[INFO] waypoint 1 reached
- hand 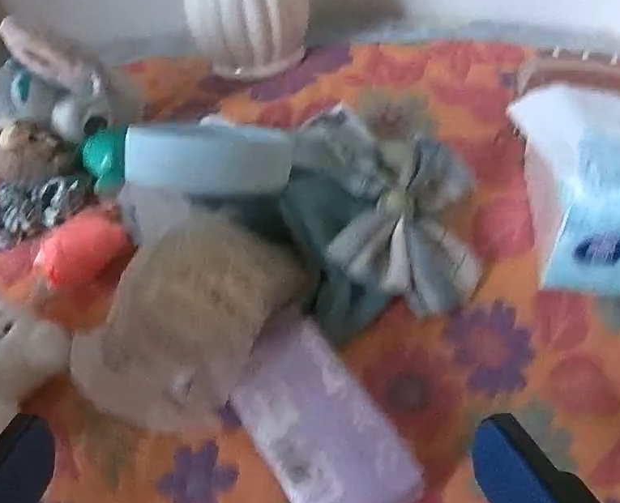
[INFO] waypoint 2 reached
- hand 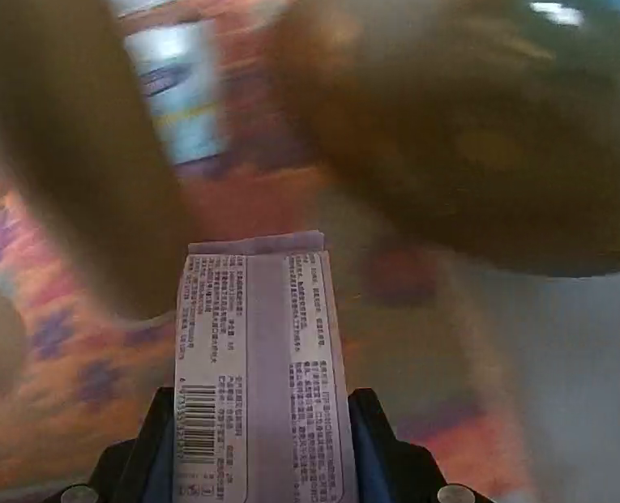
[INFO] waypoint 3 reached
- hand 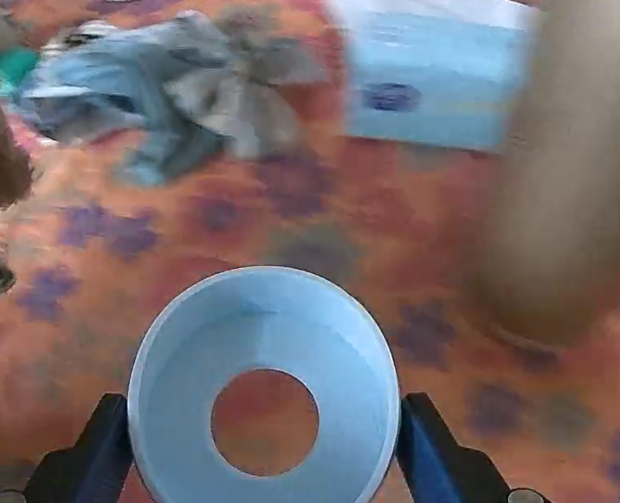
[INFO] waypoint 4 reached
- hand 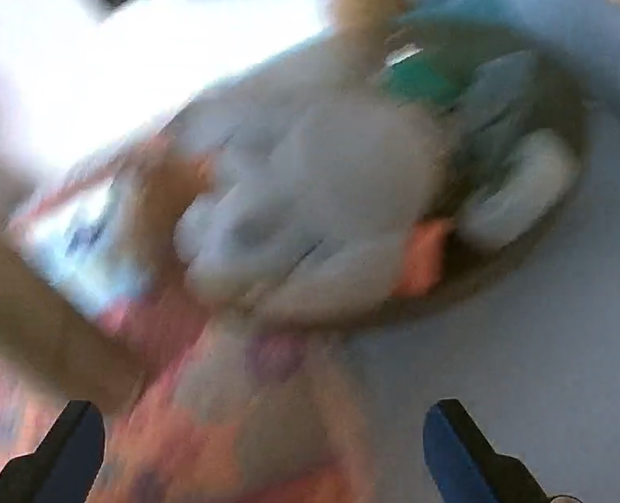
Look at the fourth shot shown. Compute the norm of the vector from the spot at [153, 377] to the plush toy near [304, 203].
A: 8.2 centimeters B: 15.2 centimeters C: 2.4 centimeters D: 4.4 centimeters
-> B
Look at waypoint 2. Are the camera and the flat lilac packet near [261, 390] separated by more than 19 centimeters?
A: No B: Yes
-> A
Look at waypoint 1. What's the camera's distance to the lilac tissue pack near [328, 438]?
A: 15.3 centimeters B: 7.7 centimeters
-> A
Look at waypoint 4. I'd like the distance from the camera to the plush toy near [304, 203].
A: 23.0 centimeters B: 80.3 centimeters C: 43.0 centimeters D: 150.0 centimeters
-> A
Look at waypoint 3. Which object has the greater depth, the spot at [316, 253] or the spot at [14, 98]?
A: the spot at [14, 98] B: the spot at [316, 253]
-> A
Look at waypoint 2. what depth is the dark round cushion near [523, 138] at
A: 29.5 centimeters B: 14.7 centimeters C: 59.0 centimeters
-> A
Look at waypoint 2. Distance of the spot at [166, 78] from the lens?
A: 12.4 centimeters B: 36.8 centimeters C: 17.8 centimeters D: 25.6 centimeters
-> D
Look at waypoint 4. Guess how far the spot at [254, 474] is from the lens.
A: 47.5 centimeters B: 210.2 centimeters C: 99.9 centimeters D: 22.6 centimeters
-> D
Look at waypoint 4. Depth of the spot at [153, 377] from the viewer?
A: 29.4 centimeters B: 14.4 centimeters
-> A
